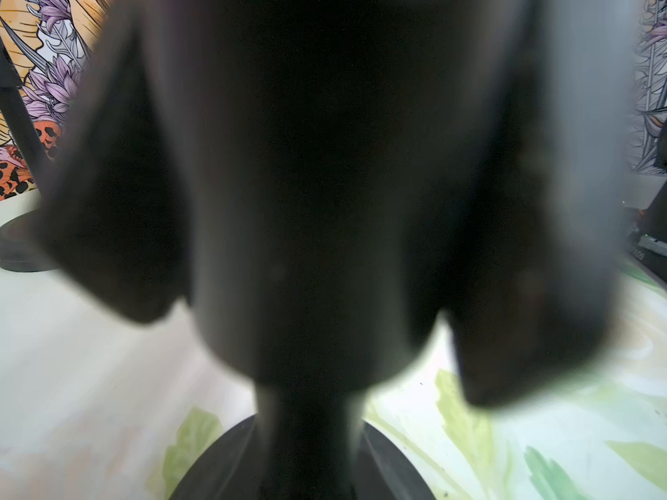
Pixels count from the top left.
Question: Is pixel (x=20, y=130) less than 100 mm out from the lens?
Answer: No

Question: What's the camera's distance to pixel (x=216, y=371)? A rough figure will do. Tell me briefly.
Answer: Somewhere near 166 mm.

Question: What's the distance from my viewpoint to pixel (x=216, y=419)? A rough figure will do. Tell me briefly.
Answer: 144 mm, roughly.

